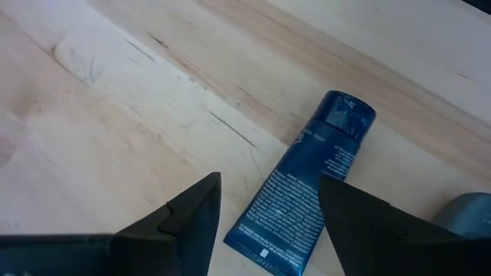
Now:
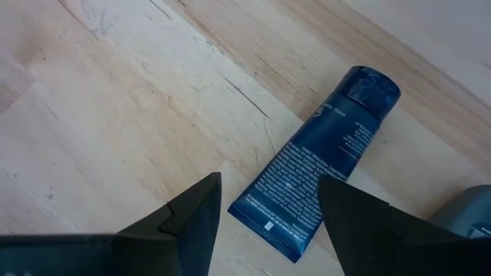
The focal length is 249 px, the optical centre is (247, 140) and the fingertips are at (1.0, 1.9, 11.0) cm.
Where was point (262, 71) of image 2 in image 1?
[244, 101]
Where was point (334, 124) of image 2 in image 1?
[315, 149]
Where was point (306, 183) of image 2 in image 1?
[295, 209]
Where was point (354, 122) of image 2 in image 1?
[333, 146]
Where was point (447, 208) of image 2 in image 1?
[439, 219]
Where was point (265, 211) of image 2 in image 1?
[258, 239]
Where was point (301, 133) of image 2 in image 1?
[285, 160]
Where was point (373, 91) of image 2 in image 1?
[348, 115]
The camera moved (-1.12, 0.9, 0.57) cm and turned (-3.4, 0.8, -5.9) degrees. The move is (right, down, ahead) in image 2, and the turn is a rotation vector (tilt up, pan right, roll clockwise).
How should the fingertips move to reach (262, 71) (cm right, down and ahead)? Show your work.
In image 1: (244, 101)
Lens distortion: small
With the camera's turn undone = (244, 101) rotated by (3.4, -0.8, 5.9) degrees = (245, 85)
Shift in x = 245 − 262 = -17 px
Pixels from centre = 245 − 247 = -2 px
Depth = (focal length × move right − pixels from centre × move ahead) / shift = (249 × (-1.12) − (-2) × 0.57) / (-17) = (-278.88 − (-1.14)) / (-17) = -277.74 / (-17) = 16.3 cm
Right of the camera = (x − centre x) × depth / focal length = (262 − 247) × 16.3 / 249 = 1.0 cm
Down from the camera = (y − centre y) × depth / focal length = (71 − 140) × 16.3 / 249 = -4.5 cm
From the fingertips = (right, down, depth) − fingertips = (1.0, -4.5, 16.3) − (1.0, 1.9, 11.0) = (0.0, -6.4, 5.3) cm
Is that point where the fingertips would close? no
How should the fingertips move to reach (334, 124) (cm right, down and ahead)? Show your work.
In image 1: (315, 149)
Lens distortion: small
With the camera's turn undone = (315, 149) rotated by (3.4, -0.8, 5.9) degrees = (311, 141)
Shift in x = 311 − 334 = -23 px
Pixels from centre = 311 − 247 = 64 px
Depth = (focal length × move right − pixels from centre × move ahead) / shift = (249 × (-1.12) − 64 × 0.57) / (-23) = (-278.88 − 36.48) / (-23) = -315.36 / (-23) = 13.7 cm
Right of the camera = (x − centre x) × depth / focal length = (334 − 247) × 13.7 / 249 = 4.8 cm
Down from the camera = (y − centre y) × depth / focal length = (124 − 140) × 13.7 / 249 = -0.9 cm
From the fingertips = (right, down, depth) − fingertips = (4.8, -0.9, 13.7) − (1.0, 1.9, 11.0) = (3.8, -2.8, 2.7) cm
Is that point where the fingertips would close? no
